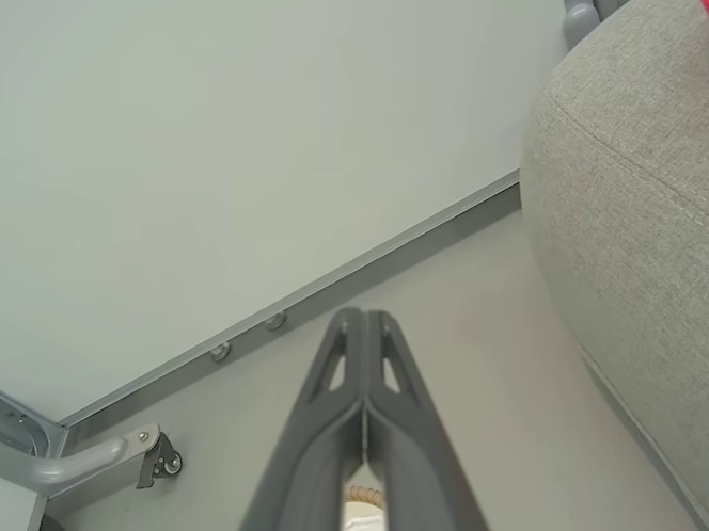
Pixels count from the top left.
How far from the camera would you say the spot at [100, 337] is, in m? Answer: 0.755 m.
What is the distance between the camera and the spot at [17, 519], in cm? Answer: 68.5 cm.
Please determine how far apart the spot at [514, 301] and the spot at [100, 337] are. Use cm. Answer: 58.1 cm.
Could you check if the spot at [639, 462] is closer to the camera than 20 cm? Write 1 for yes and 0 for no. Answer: 0
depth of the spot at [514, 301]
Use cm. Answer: 65.6 cm.
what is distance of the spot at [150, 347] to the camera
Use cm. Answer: 78.2 cm.
